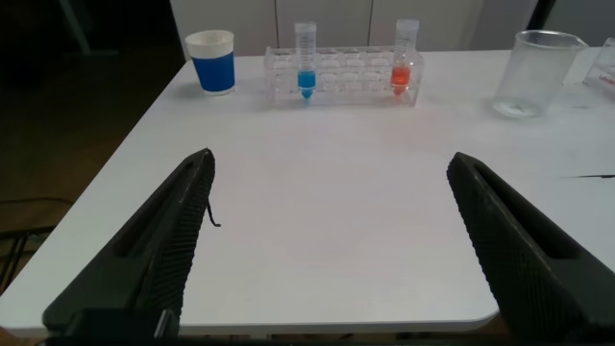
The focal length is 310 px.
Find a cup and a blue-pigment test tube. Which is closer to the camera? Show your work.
Cup: at (209, 42), depth ≈ 52.7 cm
Blue-pigment test tube: at (304, 28), depth ≈ 44.4 cm
Depths: 44.4 < 52.7
Closer to the camera: blue-pigment test tube
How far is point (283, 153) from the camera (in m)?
0.410
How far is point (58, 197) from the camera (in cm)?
146.1
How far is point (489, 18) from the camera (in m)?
1.212
